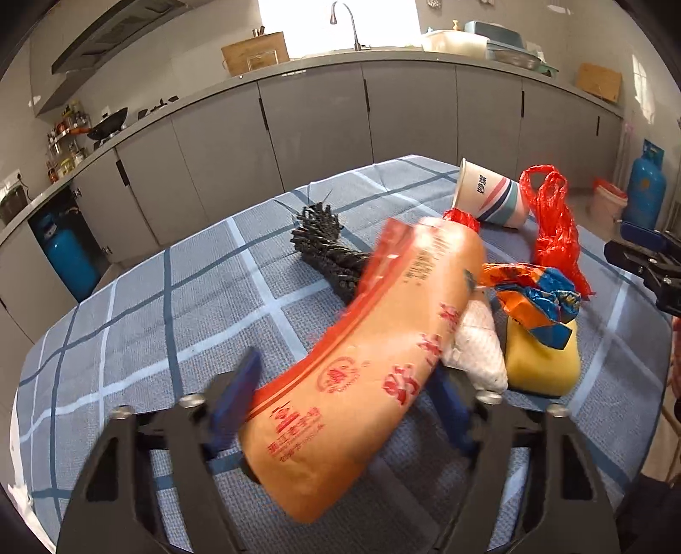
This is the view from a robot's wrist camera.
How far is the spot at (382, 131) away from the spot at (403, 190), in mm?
842 millimeters
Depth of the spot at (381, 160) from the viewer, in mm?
1097 millimeters
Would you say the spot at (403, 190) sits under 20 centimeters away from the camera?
No
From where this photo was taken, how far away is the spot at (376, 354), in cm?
8.9 centimeters
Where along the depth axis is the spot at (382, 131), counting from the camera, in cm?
99.8 centimeters
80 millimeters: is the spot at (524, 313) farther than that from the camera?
Yes
